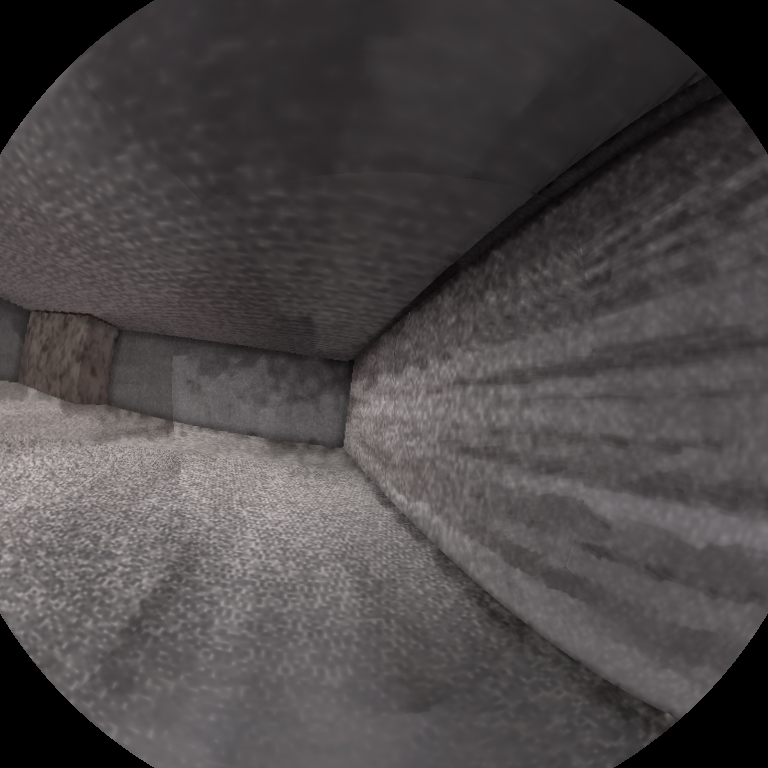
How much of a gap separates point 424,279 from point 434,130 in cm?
16.7

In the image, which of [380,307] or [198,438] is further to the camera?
[198,438]

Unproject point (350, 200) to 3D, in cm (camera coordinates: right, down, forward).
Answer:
(-2.3, -12.4, 15.2)

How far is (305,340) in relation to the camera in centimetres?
57.0

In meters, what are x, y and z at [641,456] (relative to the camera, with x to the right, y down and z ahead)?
(0.103, 0.029, 0.070)

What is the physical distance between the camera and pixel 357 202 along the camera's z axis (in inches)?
6.04

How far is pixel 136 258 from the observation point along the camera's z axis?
201 mm

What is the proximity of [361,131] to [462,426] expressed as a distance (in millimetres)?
212

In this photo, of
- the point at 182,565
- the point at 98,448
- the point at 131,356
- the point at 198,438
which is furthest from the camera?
the point at 131,356

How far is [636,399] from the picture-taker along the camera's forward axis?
77mm

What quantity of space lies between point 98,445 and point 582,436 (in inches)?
21.03

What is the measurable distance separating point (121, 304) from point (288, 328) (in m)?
0.388

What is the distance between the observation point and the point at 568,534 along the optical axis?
95 mm

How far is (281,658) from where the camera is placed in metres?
0.066

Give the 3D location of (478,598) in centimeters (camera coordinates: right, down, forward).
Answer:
(6.0, 13.7, 12.6)

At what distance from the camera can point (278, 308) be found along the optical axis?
379 millimetres

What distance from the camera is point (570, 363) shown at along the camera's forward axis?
0.380 feet

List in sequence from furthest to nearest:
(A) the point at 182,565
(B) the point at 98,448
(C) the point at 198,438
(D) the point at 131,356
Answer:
1. (D) the point at 131,356
2. (C) the point at 198,438
3. (B) the point at 98,448
4. (A) the point at 182,565

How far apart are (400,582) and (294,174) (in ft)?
0.895

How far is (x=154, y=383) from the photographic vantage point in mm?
607

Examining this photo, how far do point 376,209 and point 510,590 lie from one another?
0.261 meters

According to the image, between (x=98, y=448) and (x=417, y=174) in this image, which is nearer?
(x=417, y=174)
